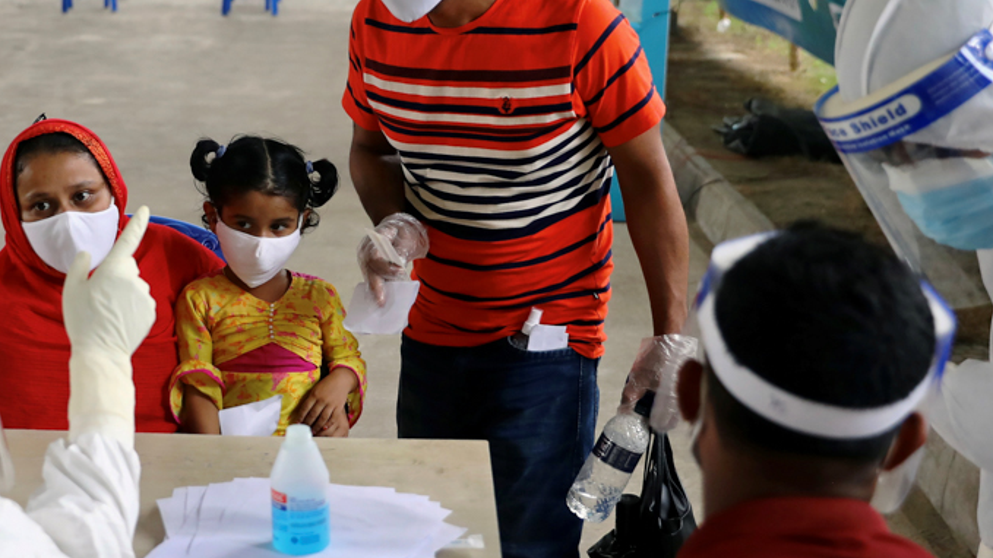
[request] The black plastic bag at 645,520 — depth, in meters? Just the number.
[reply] 2.11
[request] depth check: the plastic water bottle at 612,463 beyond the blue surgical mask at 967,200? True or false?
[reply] True.
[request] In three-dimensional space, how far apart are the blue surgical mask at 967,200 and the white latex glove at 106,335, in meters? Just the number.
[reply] 0.84
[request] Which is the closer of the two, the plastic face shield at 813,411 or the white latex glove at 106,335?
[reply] plastic face shield
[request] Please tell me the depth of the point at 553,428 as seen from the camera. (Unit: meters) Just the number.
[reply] 2.19
